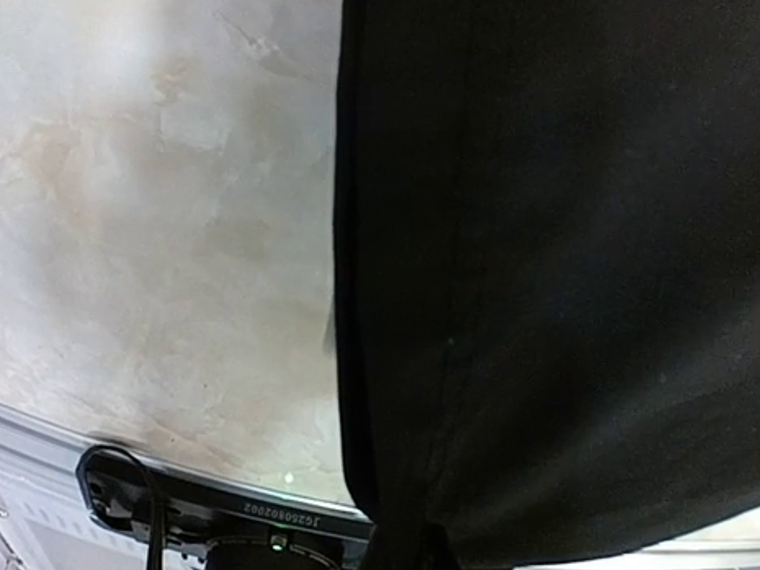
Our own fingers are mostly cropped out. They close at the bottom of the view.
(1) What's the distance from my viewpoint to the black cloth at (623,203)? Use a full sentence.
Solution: The range from the camera to the black cloth at (623,203) is 12.9 centimeters.
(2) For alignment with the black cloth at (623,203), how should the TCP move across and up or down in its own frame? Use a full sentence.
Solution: The in-plane displacement from the gripper axis to the black cloth at (623,203) amounts to 5.3 centimeters right and 4.5 centimeters up.
